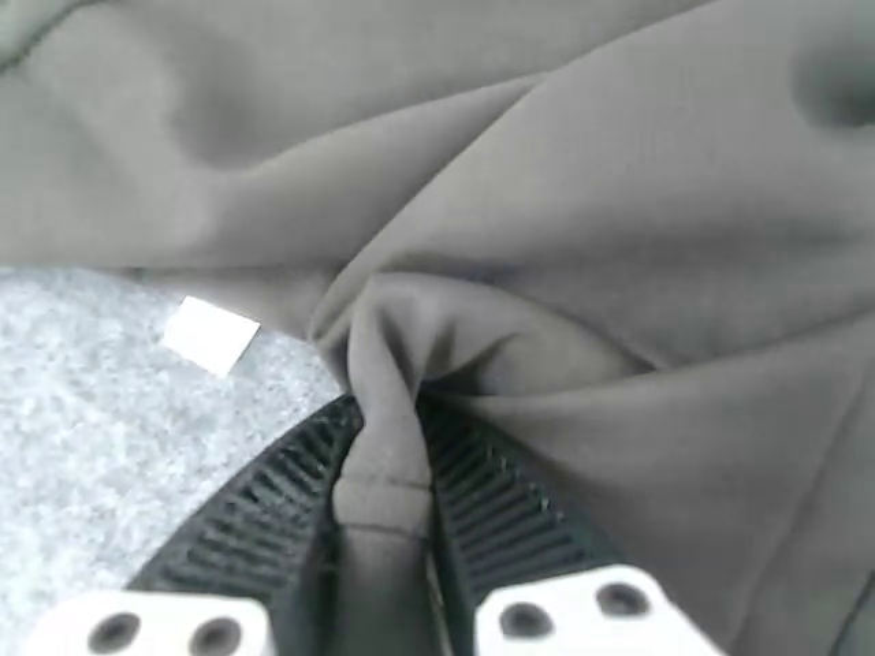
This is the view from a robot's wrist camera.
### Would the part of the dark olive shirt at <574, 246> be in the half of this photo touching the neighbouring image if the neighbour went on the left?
no

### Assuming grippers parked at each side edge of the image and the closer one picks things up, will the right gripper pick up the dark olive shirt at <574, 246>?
yes

